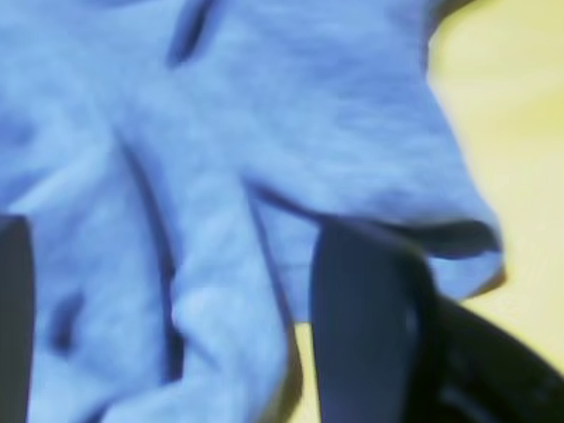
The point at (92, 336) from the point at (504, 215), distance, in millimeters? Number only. 132
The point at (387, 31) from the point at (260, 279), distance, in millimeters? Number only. 100
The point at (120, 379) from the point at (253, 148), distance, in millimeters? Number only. 85
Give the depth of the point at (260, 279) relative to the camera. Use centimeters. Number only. 21.9
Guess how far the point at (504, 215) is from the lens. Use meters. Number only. 0.253
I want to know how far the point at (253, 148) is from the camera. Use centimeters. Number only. 24.5
